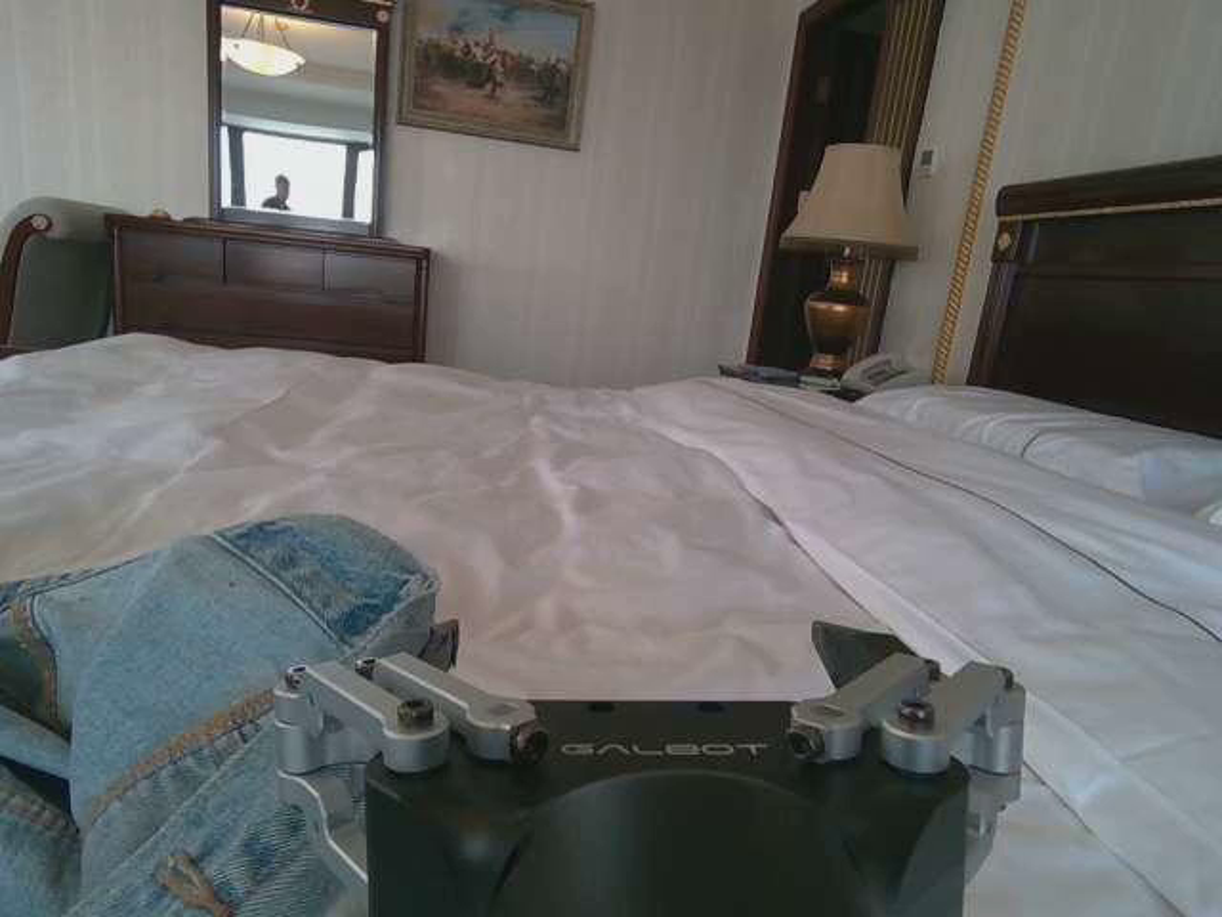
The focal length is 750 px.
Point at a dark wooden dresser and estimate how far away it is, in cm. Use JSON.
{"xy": [226, 285], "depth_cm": 275.5}
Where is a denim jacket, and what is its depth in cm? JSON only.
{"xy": [142, 667], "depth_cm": 29.0}
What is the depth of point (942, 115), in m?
2.263
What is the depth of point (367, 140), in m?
3.112
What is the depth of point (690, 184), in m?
3.430
